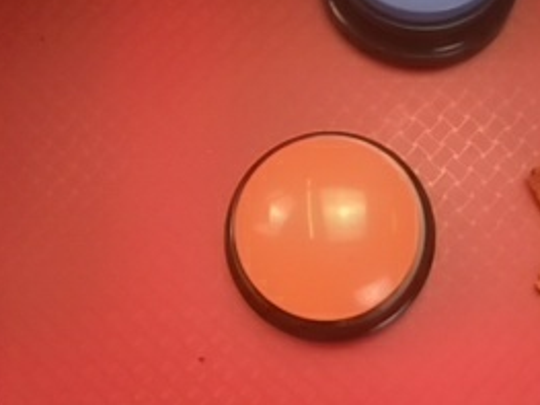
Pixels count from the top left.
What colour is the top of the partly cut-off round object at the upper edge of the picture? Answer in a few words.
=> Blue, with a purplish tint
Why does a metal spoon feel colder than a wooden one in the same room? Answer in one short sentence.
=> Metal conducts heat away from your hand faster than wood does.
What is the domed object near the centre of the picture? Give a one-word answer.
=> Button
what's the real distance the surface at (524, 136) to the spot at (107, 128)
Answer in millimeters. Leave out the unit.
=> 198
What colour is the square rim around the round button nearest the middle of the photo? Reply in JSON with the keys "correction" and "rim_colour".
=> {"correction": "The rim is round, not square.", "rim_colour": "black"}
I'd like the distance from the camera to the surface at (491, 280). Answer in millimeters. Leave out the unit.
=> 300
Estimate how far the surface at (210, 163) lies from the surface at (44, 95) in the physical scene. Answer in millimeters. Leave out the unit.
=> 89
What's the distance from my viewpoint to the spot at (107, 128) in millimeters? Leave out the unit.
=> 346
